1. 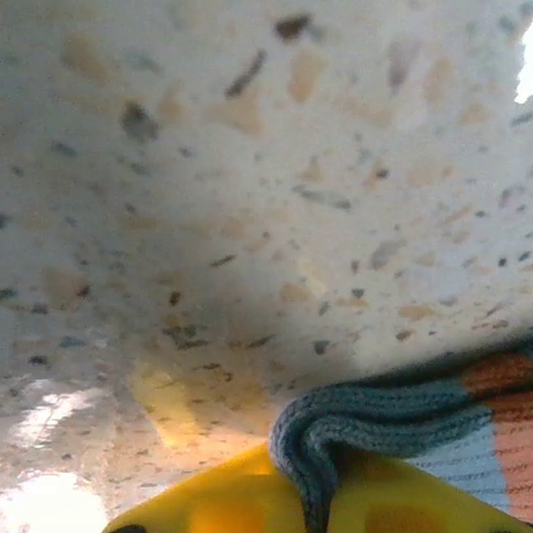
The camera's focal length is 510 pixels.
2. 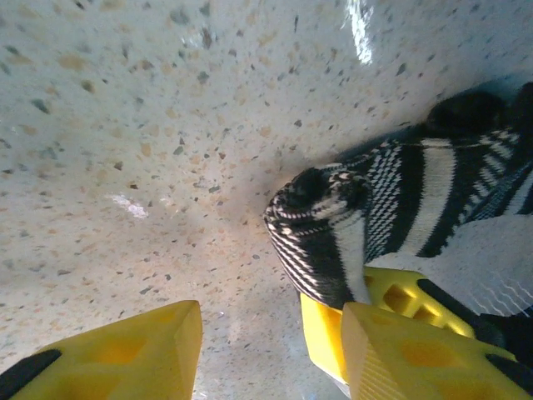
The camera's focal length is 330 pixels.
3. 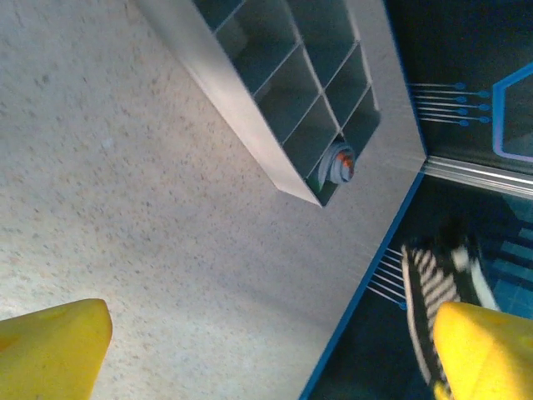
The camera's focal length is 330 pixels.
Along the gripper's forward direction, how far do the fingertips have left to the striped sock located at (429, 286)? About 9.9 cm along the axis.
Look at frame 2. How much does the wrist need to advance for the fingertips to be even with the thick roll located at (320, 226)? I'd say 1.5 cm.
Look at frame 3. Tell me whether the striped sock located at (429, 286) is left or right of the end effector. My answer: right.
